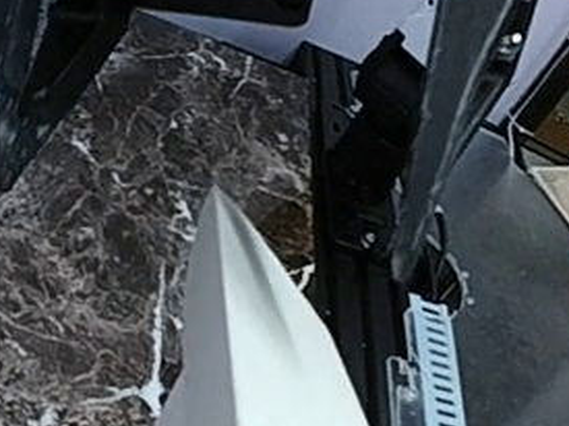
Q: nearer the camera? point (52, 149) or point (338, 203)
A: Point (52, 149).
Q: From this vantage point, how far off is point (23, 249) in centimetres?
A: 43.1 cm.
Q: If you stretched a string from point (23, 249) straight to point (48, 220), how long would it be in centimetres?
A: 3.3 cm.
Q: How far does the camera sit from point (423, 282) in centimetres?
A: 60.0 cm.
